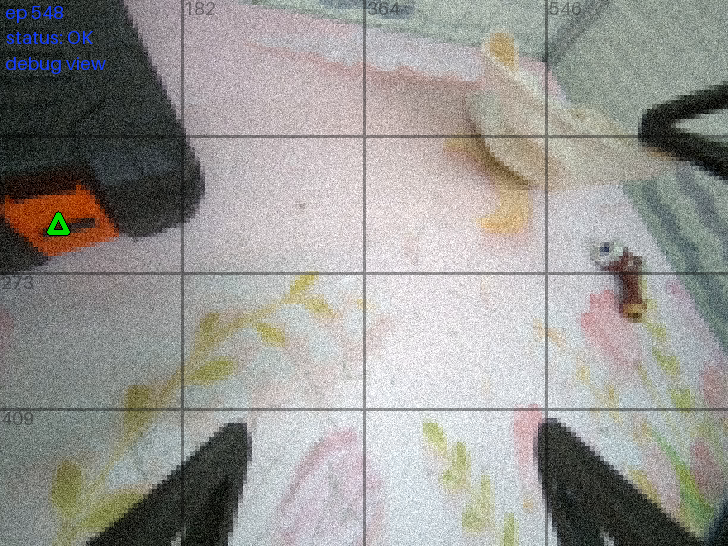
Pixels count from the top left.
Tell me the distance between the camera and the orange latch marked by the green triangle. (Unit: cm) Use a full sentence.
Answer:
The orange latch marked by the green triangle appears at a camera distance of 17.0 cm.
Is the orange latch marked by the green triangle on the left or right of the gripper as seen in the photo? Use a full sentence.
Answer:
Relative to the end effector, the orange latch marked by the green triangle falls on the left.
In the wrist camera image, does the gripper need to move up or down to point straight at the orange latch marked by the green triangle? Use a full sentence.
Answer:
Going by the hand-eye camera, the hand must shift toward the orange latch marked by the green triangle up.
